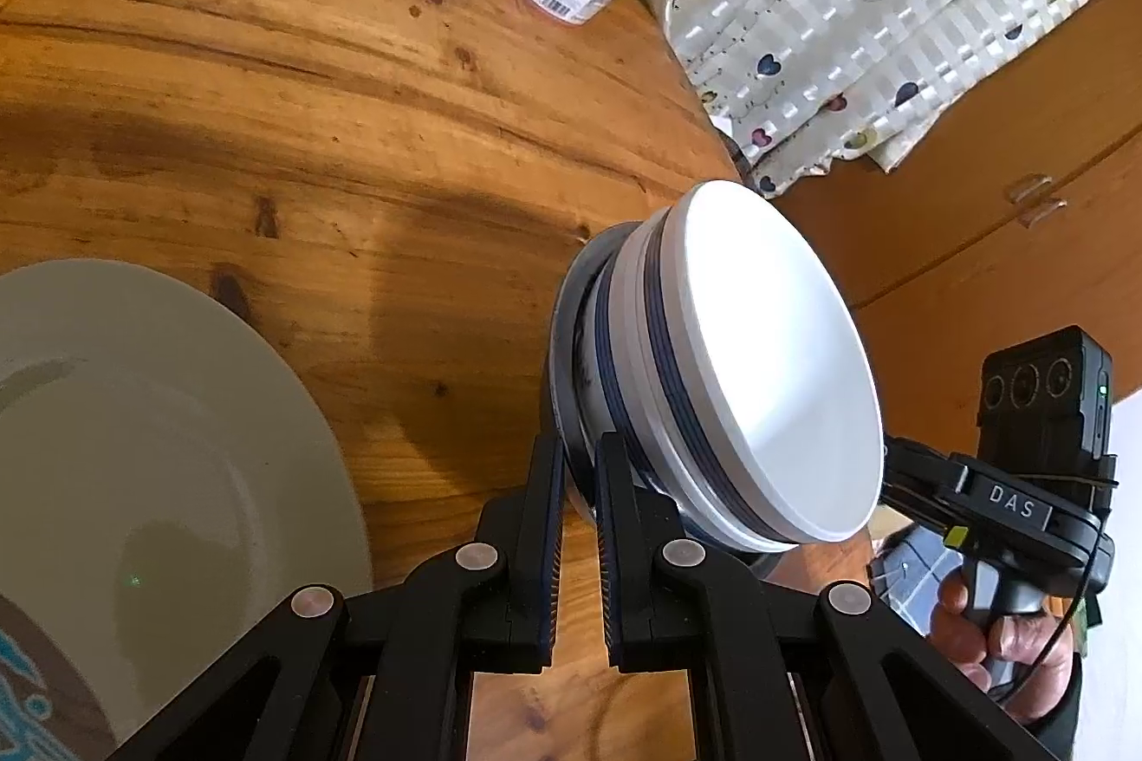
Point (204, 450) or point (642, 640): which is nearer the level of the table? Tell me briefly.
It's point (204, 450).
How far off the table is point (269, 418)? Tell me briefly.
Its height is 3.2 centimetres.
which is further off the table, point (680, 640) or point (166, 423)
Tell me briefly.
It's point (680, 640).
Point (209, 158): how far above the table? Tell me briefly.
Its height is 0.0 centimetres.
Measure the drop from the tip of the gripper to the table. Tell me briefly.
I'd estimate 7.4 centimetres.
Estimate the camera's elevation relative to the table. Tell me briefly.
The camera is at 17.4 centimetres.
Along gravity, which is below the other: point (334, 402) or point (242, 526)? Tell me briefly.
It's point (334, 402).
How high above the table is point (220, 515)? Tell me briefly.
Its height is 2.5 centimetres.
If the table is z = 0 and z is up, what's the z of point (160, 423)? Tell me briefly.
It's 2.6 centimetres up.
